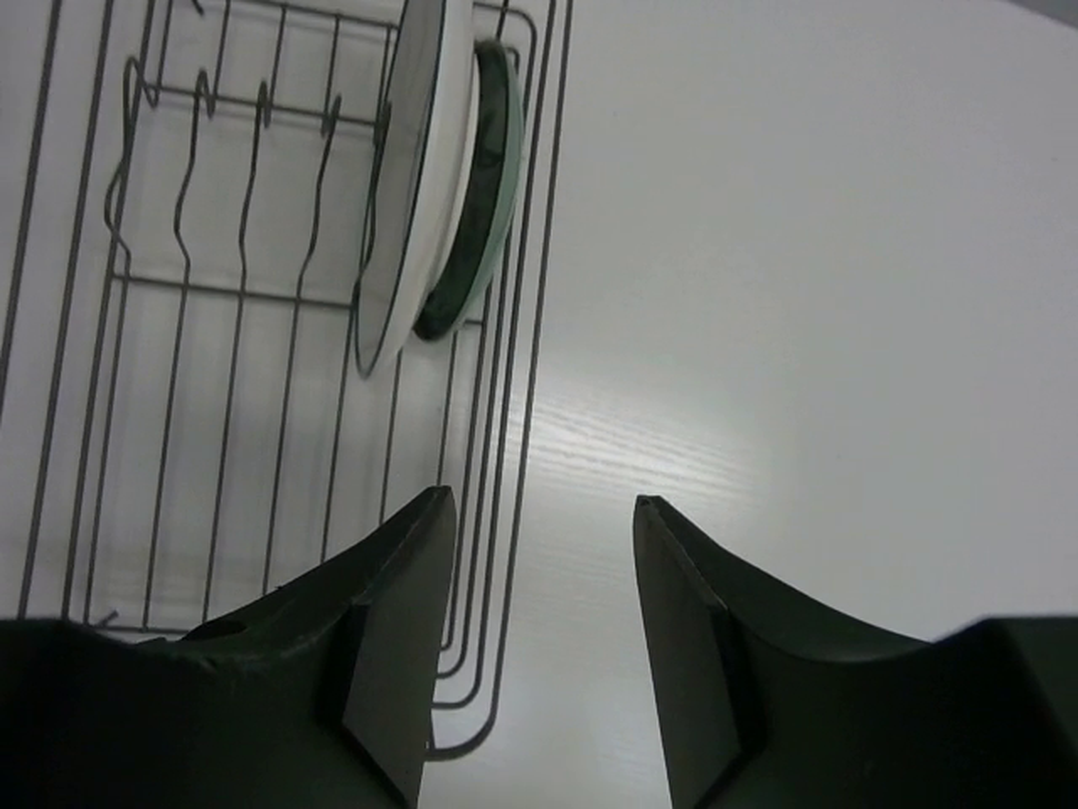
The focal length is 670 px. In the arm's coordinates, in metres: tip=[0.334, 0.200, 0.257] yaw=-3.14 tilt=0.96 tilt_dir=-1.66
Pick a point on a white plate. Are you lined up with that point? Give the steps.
White plate: at (421, 172)
Where the gripper would land if lowered straight down: (490, 488)
Gap right in the image ≈ -0.032 m
Gap up in the image ≈ 0.110 m
Image right, in the arm's axes = (cos(yaw), sin(yaw)) = (cos(-3.14), sin(-3.14)) = (-1.000, -0.002)
Image up, in the arm's axes = (-sin(yaw), cos(yaw)) = (0.002, -1.000)
Move = gap right · image right + gap up · image up = -0.032 · (-1.000, -0.002) + 0.110 · (0.002, -1.000) = (0.032, -0.110) m
Target = tip + move = (0.334, 0.200) + (0.032, -0.110) = (0.366, 0.090) m
Distance to move = √(0.032² + (-0.110)²) = 0.115 m
Lined up (within 0.02 m)? 0.115 ≥ 0.02, so no
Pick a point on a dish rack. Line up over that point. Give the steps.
Dish rack: at (199, 445)
Where the gripper would land if lowered straight down: (490, 488)
Gap right in the image ≈ -0.167 m
Gap up in the image ≈ 0.025 m
Image right, in the arm's axes = (cos(yaw), sin(yaw)) = (cos(-3.14), sin(-3.14)) = (-1.000, -0.002)
Image up, in the arm's axes = (-sin(yaw), cos(yaw)) = (0.002, -1.000)
Move = gap right · image right + gap up · image up = -0.167 · (-1.000, -0.002) + 0.025 · (0.002, -1.000) = (0.167, -0.025) m
Target = tip + move = (0.334, 0.200) + (0.167, -0.025) = (0.501, 0.175) m
Distance to move = √(0.167² + (-0.025)²) = 0.169 m
Lined up before the move (within 0.02 m)? 0.169 ≥ 0.02, so no
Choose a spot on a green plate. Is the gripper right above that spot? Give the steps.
Green plate: at (499, 139)
Where the gripper would land if lowered straight down: (490, 488)
Gap right in the image ≈ -0.003 m
Gap up in the image ≈ 0.147 m
Image right, in the arm's axes = (cos(yaw), sin(yaw)) = (cos(-3.14), sin(-3.14)) = (-1.000, -0.002)
Image up, in the arm's axes = (-sin(yaw), cos(yaw)) = (0.002, -1.000)
Move = gap right · image right + gap up · image up = -0.003 · (-1.000, -0.002) + 0.147 · (0.002, -1.000) = (0.003, -0.147) m
Target = tip + move = (0.334, 0.200) + (0.003, -0.147) = (0.337, 0.053) m
Distance to move = √(0.003² + (-0.147)²) = 0.147 m
Lined up (within 0.02 m)? 0.147 ≥ 0.02, so no
